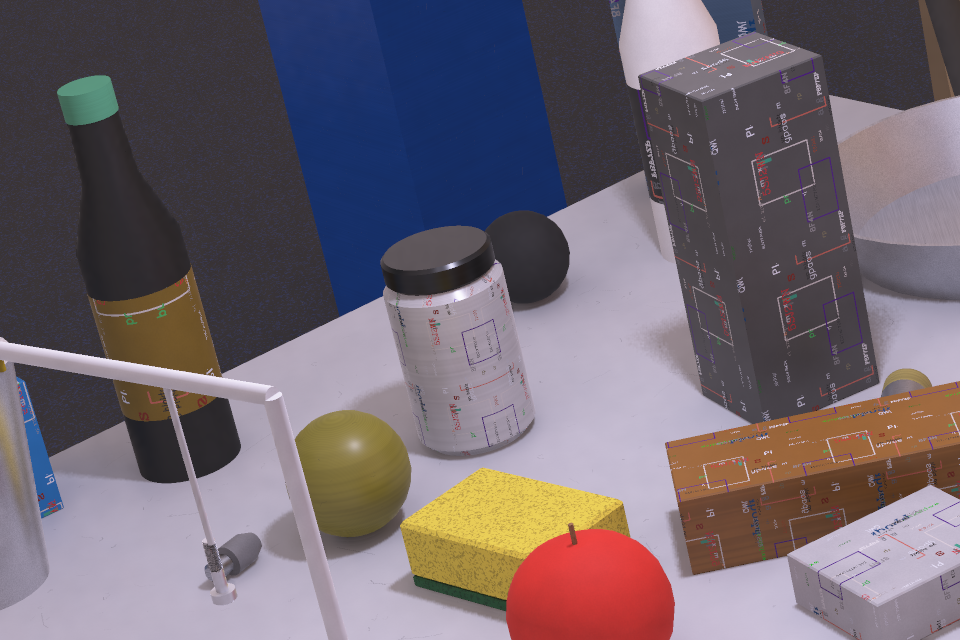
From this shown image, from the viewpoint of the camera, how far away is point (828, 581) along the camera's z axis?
129.4 cm

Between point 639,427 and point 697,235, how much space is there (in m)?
0.118

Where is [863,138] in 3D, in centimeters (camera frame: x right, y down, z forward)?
(23.7, -11.2, 174.5)

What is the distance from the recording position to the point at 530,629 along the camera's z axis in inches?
49.98

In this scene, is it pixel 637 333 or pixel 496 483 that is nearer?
pixel 496 483

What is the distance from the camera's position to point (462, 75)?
3.689 meters

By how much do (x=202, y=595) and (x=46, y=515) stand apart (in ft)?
0.545

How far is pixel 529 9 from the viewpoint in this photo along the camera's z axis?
5.174 m

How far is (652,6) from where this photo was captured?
1.670m

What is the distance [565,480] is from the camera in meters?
1.500

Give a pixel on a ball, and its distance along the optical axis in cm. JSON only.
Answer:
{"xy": [529, 254], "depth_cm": 169.4}

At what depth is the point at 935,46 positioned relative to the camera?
6.658ft

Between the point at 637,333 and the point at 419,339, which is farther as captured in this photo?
the point at 637,333

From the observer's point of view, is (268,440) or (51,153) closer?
(268,440)

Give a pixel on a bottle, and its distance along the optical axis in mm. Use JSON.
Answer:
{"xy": [143, 292], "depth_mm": 1556}

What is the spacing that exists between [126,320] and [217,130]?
3.387m

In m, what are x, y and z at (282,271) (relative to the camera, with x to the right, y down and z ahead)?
(-0.297, -0.073, 4.244)

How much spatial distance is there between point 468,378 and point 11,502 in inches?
12.56

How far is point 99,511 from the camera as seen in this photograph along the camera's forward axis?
1590 mm
